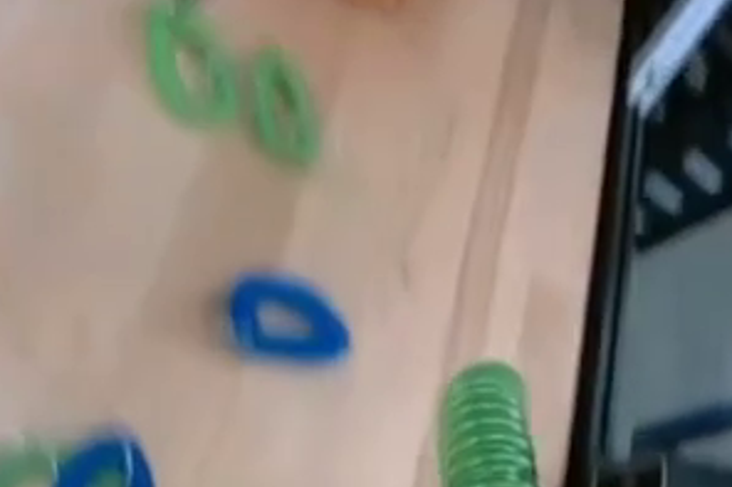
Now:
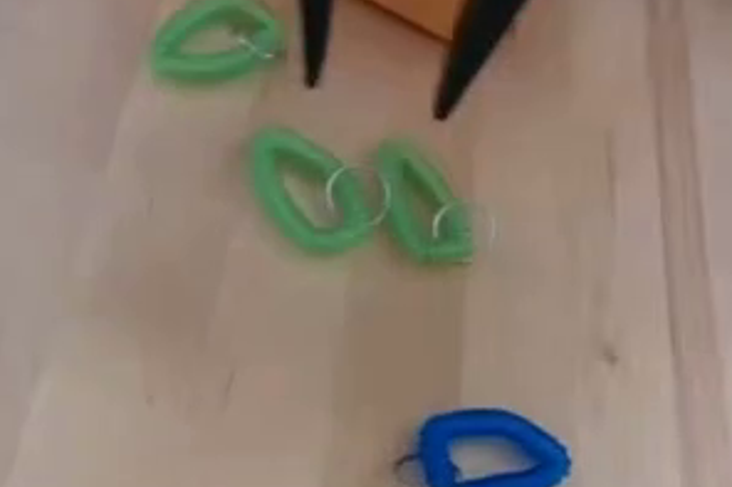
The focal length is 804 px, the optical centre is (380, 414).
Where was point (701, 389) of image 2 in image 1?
[469, 325]
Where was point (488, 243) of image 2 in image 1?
[332, 159]
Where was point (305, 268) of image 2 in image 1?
[173, 128]
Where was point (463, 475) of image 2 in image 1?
[263, 332]
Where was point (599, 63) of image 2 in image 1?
[463, 47]
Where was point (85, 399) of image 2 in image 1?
out of view
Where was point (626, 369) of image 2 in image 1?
[415, 292]
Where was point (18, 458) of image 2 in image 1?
out of view
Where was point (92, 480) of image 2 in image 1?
out of view
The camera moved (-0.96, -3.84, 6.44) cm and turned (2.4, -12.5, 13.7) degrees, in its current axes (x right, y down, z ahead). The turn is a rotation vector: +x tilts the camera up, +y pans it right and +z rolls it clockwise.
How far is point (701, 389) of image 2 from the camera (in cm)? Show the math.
Same point in image 1: (469, 325)
Lens distortion: small
Corrected for the turn = (469, 325) rotated by (-2.4, 12.5, -13.7) degrees = (630, 315)
Disparity in y = 315 − 389 = -74 px
Pixels from centre = 315 − 414 = -99 px
Depth = (focal length × move down − pixels from centre × move ahead) / disparity = (804 × (-3.84) − (-99) × 6.44) / (-74) = (-3087.36 − (-637.56)) / (-74) = -2449.8 / (-74) = 33.1 cm
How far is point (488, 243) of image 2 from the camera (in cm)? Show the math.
Same point in image 1: (332, 159)
Lens distortion: small
Corrected for the turn = (332, 159) rotated by (-2.4, 12.5, -13.7) degrees = (451, 192)
Disparity in y = 192 − 243 = -51 px
Pixels from centre = 192 − 414 = -222 px
Depth = (focal length × move down − pixels from centre × move ahead) / disparity = (804 × (-3.84) − (-222) × 6.44) / (-51) = (-3087.36 − (-1429.68)) / (-51) = -1657.68 / (-51) = 32.5 cm
